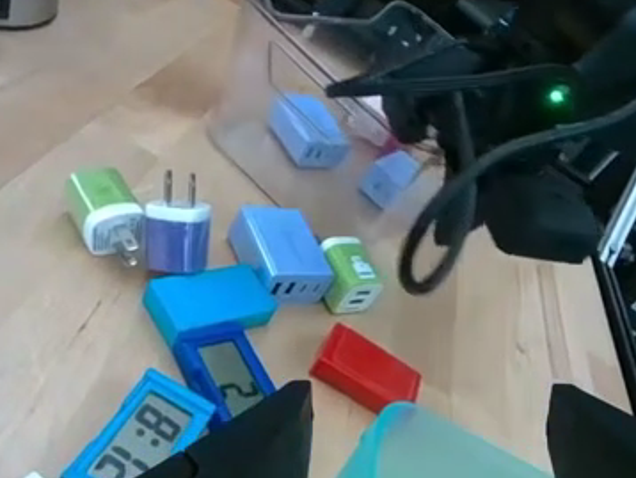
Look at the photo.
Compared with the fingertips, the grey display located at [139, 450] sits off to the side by 10.7 cm left.
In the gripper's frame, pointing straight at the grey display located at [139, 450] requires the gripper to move down.
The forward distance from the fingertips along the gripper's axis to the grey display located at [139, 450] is 10.4 cm.
